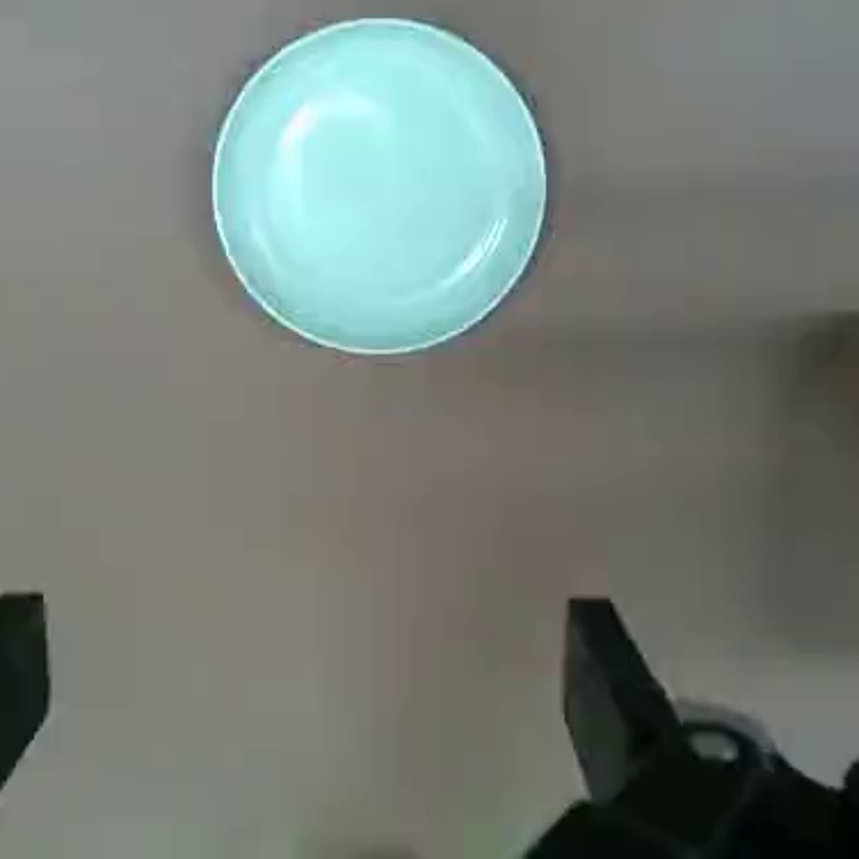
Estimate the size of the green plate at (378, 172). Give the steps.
Actual span ≈ 20.0 cm
Opposite edges: (379, 19), (379, 352)
Span in the image = 352 − 19 = 333 px
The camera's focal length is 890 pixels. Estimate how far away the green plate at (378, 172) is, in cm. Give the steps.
Distance = focal length × actual span / span in the image = 890 × 20.0 / 333 = 53.5 cm
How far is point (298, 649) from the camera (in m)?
0.625
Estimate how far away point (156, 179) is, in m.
0.555
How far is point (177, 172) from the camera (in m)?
0.554
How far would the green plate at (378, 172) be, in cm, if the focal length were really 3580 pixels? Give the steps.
Distance = focal length × actual span / span in the image = 3580 × 20.0 / 333 = 215.0 cm
